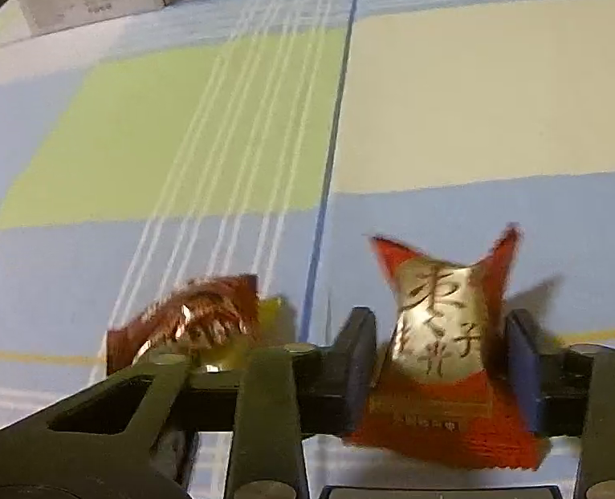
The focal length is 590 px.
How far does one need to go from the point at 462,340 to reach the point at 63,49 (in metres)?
0.395

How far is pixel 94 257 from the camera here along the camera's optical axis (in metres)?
0.247

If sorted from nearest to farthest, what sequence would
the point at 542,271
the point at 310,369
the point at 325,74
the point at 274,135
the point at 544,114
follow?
1. the point at 310,369
2. the point at 542,271
3. the point at 544,114
4. the point at 274,135
5. the point at 325,74

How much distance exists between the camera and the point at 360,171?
0.788ft

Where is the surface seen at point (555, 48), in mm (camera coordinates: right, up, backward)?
(118, 97, -261)

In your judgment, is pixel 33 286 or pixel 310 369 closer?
pixel 310 369

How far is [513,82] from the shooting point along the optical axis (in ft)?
0.829

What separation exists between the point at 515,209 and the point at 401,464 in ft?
0.344

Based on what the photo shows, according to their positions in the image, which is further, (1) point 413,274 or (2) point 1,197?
(2) point 1,197

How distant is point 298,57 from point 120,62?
130 mm

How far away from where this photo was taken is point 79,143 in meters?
0.312

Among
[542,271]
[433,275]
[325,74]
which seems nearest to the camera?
[433,275]

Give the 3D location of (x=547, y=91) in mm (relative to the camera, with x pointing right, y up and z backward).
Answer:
(104, 69, -241)

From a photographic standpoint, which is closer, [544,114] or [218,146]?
[544,114]

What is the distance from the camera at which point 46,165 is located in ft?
1.004

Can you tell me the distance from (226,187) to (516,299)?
133mm

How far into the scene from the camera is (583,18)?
27.3 centimetres

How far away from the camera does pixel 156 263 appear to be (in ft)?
0.775

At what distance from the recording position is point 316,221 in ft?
0.753

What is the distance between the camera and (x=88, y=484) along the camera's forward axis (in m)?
0.063

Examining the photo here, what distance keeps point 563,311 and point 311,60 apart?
0.199 meters

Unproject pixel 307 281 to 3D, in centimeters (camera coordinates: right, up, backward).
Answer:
(0.0, -1.1, -21.1)

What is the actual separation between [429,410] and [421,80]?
0.187 meters
